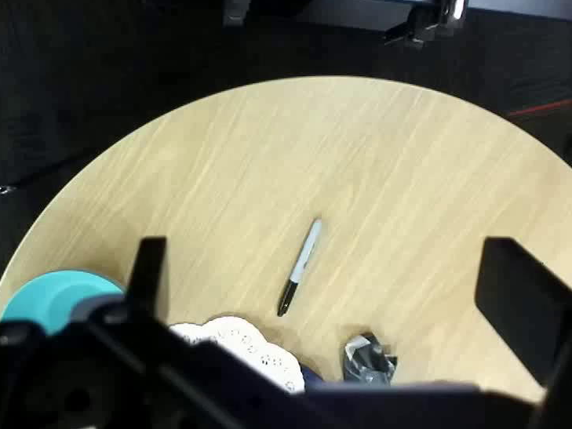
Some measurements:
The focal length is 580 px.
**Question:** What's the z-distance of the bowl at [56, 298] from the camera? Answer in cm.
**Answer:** Somewhere near 68.9 cm.

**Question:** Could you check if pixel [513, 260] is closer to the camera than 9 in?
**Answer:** yes

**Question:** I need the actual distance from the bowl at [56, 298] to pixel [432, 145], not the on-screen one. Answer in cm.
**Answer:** Straight line: 50.1 cm.

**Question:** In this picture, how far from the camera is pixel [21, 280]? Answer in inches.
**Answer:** 27.0 in from the camera.

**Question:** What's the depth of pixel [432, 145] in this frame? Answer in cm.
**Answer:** Around 73.3 cm.

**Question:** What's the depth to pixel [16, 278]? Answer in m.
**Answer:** Roughly 0.685 m.

